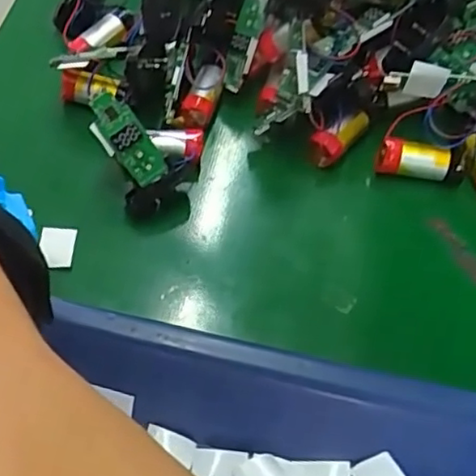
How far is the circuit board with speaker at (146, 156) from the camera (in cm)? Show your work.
Endpoints: (130, 106), (130, 217)
Real size ≈ 4.7 cm
Size in pixels = 217 - 106 = 111 px
Focal length ≈ 650 px
Distance from the camera = focal length * real size / size in pixels = 650 * 4.7 / 111 = 27.5 cm
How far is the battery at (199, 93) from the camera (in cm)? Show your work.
Endpoints: (215, 64), (189, 128)
Real size ≈ 3.3 cm
Size in pixels = sqrt((215 - 189)^2 + (128 - 64)^2) = 69 px
Distance from the camera = focal length * real size / size in pixels = 650 * 3.3 / 69 = 31.1 cm
